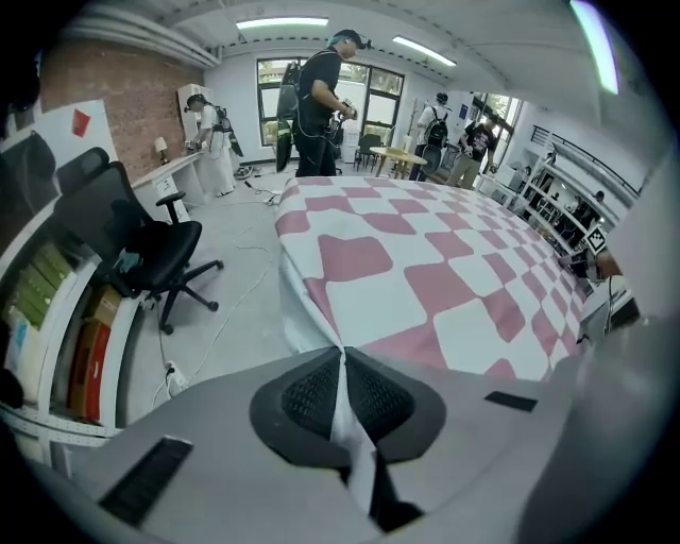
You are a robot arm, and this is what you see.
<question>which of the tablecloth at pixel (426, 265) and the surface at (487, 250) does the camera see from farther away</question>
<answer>The surface at (487, 250).</answer>
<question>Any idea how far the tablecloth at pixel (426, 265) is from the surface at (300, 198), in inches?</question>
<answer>10.5 in.</answer>
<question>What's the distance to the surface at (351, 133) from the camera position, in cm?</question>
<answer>356.5 cm.</answer>
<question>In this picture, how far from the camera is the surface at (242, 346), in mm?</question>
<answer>903 mm.</answer>
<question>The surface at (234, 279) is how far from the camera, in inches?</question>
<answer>48.3 in.</answer>
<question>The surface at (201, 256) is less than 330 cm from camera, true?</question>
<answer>Yes.</answer>
